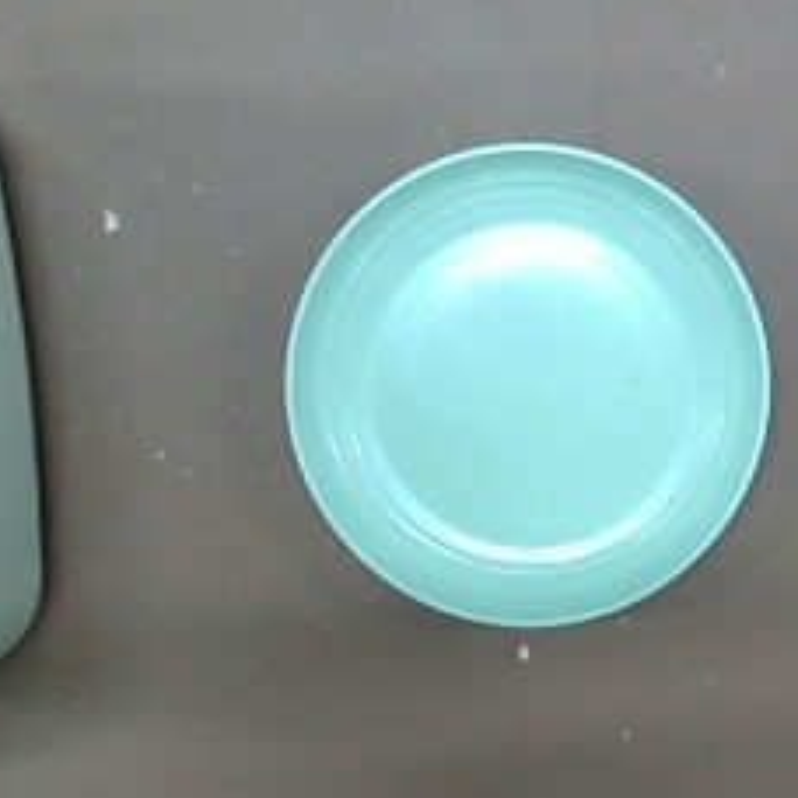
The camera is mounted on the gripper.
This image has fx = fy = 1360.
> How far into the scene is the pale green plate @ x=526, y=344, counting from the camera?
56.8 cm
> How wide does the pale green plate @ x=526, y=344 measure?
19.6 cm
